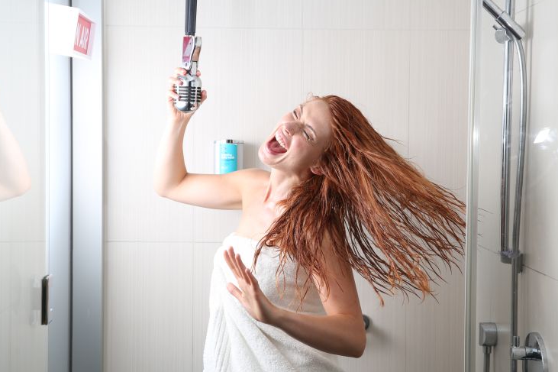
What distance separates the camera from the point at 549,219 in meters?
0.76

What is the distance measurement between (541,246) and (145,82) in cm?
128

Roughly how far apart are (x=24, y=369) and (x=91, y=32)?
2.89 ft

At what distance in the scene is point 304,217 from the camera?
1326 millimetres

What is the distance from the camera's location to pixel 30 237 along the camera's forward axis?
1.22 m

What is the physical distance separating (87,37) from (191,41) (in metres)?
0.39

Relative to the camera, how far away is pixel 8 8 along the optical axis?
1061 millimetres

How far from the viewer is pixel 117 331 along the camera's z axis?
69.7 inches

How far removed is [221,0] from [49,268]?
37.4 inches

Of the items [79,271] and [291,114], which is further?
[79,271]

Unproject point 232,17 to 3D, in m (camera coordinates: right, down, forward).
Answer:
(-0.14, -0.51, 1.69)

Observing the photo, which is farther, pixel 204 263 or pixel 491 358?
pixel 204 263

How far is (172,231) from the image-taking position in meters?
1.75

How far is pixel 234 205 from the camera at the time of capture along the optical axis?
5.24 ft

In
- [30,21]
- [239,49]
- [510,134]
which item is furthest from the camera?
[239,49]

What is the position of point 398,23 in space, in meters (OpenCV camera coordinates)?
(0.36, -0.49, 1.69)

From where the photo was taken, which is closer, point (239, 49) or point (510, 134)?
point (510, 134)

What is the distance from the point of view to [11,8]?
1.08 metres

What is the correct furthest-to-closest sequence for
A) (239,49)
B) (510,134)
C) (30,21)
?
(239,49) > (30,21) > (510,134)

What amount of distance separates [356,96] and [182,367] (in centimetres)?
101

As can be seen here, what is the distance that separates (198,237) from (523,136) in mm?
1141

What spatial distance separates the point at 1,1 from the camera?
103 cm

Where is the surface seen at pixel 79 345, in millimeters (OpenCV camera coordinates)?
(-632, 504, 1757)
